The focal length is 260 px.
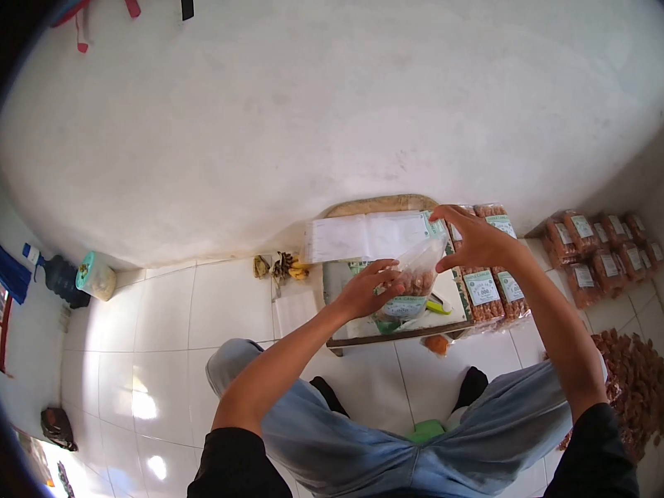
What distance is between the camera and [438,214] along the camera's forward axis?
0.375 m

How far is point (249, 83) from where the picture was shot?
47.7 centimetres

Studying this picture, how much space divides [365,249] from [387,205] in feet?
0.513

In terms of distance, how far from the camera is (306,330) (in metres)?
0.403

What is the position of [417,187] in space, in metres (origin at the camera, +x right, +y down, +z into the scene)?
(0.255, -0.189, 0.729)

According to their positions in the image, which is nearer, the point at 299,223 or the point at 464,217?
the point at 464,217

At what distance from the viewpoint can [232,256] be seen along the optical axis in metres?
1.046

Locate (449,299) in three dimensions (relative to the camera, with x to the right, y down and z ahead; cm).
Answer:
(30.8, 13.1, 61.0)

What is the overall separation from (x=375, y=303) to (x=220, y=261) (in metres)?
0.847

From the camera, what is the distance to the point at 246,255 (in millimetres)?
1026

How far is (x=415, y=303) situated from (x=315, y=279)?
470 mm

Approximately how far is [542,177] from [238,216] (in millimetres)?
1055

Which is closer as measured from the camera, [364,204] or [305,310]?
[364,204]

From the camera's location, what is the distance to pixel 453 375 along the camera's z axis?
643 millimetres

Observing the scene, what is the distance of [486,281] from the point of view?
0.645 m

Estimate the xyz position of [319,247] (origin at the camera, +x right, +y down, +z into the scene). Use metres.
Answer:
(-0.038, -0.004, 0.774)

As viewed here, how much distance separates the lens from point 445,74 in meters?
0.426

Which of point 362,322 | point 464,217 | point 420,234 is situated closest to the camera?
point 464,217

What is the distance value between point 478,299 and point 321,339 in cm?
48.9

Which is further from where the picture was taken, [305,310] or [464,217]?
[305,310]

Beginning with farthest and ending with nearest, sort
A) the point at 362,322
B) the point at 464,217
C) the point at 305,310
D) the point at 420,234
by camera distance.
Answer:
1. the point at 305,310
2. the point at 420,234
3. the point at 362,322
4. the point at 464,217

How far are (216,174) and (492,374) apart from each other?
1.063 meters

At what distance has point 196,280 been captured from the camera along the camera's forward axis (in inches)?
41.10
